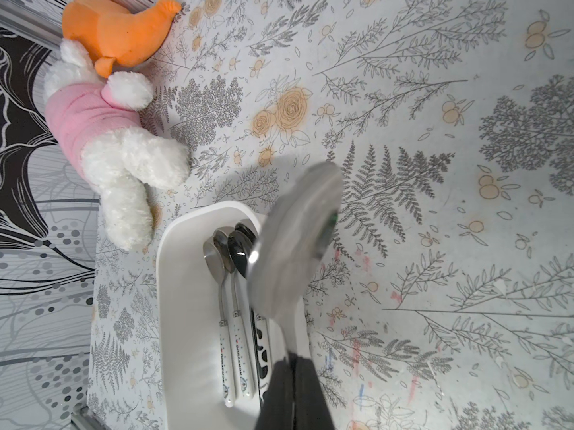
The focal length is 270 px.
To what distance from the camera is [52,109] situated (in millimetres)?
398

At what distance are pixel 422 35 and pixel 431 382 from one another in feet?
0.830

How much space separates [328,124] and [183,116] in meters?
0.245

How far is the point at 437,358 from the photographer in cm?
19.4

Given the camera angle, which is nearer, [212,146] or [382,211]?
[382,211]

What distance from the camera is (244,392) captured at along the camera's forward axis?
286 mm

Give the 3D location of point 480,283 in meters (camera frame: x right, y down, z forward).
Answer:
(0.135, 0.045, 0.183)

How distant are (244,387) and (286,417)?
25.9 cm

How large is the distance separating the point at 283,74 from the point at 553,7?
8.52 inches

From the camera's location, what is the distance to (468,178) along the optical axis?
0.627 ft

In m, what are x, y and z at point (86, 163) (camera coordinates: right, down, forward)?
(-0.283, -0.068, 0.385)

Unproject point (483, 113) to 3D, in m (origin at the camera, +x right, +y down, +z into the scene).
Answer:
(0.140, -0.067, 0.189)

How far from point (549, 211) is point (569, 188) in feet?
0.052

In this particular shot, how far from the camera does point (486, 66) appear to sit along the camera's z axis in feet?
0.622

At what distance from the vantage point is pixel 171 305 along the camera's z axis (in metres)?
0.301

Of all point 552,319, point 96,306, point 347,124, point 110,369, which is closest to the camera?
point 552,319

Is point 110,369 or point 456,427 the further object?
point 110,369

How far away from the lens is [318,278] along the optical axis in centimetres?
25.6

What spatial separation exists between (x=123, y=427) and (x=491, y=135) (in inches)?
24.97

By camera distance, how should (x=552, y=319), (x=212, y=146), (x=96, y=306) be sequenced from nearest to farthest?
(x=552, y=319) → (x=212, y=146) → (x=96, y=306)

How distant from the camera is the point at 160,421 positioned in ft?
1.289

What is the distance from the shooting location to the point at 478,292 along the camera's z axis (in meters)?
0.183

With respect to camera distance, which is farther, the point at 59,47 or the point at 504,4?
the point at 59,47
